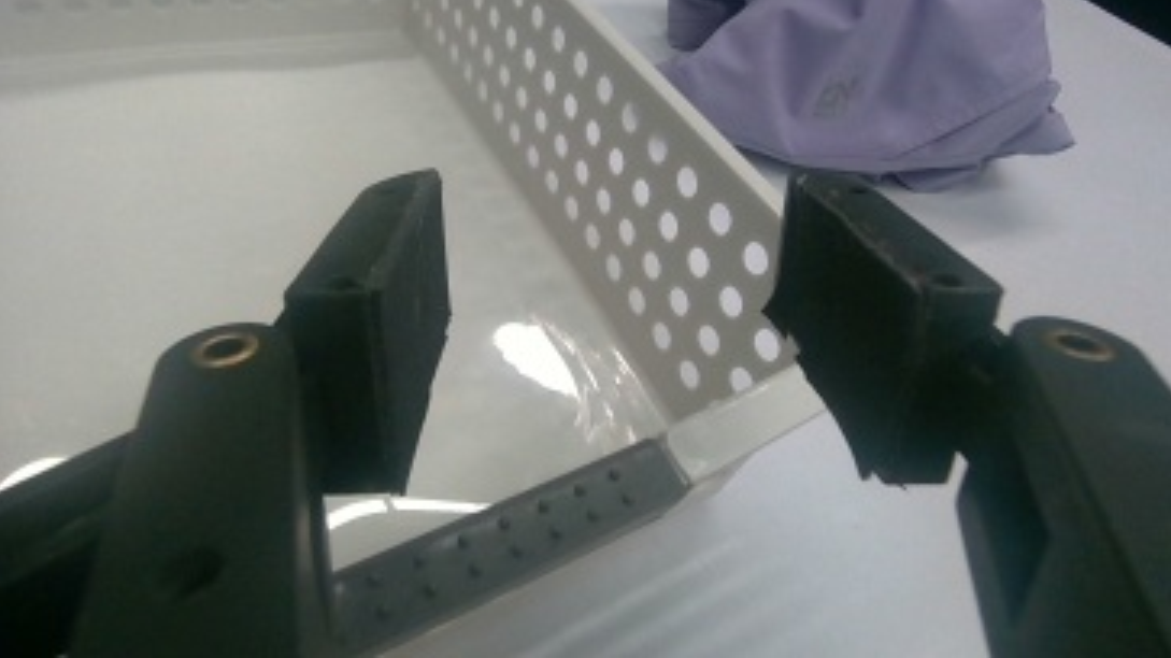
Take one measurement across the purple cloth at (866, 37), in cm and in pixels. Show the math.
Actual size ≈ 17.9 cm
Opposite edges: (669, 37), (1043, 37)
Size in the image = 1043 - 669 = 374 px
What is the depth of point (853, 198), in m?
0.098
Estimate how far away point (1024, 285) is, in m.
0.306
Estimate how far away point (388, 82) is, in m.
0.316
